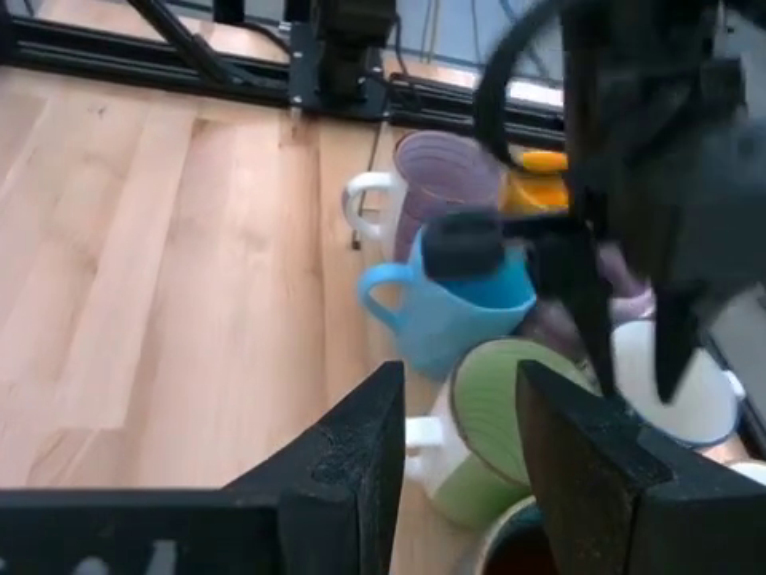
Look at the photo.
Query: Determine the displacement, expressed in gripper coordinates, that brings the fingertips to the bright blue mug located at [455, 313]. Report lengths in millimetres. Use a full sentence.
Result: Using the gripper's own axes, the move from the fingertips to the bright blue mug located at [455, 313] is 13 millimetres to the right, 72 millimetres down and 202 millimetres forward.
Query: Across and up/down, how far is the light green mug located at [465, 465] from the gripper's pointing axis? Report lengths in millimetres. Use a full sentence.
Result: In the tool frame, pointing the fingers straight at the light green mug located at [465, 465] calls for a shift of 14 millimetres to the right and 124 millimetres down.
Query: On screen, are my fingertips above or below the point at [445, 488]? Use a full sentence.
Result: The fingertips appear above the point at [445, 488] in the camera image.
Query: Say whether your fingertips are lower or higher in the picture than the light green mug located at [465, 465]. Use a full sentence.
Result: The fingertips are higher in the picture.
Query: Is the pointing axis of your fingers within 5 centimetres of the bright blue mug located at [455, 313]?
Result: no
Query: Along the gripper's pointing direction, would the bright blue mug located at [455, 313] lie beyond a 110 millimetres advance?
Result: yes
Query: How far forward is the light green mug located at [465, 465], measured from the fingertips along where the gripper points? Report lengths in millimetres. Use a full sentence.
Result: Measured along the approach axis, the fingertips are short of the light green mug located at [465, 465] by 123 millimetres.
